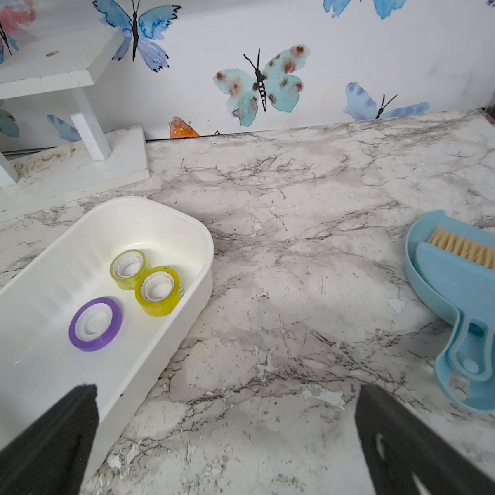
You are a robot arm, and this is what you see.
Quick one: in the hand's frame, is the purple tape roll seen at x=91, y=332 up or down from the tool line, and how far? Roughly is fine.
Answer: Down: 4 inches.
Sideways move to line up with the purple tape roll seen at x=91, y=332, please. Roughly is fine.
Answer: Left: 5 inches.
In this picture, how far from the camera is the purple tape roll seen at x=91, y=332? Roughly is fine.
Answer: 11 inches.
